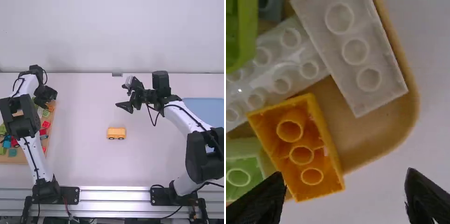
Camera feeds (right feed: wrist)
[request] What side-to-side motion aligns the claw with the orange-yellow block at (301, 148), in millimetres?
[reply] 24 millimetres left
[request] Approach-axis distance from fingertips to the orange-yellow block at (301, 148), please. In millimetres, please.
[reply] 14 millimetres
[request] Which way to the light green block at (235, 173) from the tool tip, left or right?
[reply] left
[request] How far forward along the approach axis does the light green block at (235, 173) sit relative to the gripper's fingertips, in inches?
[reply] 0.3 inches
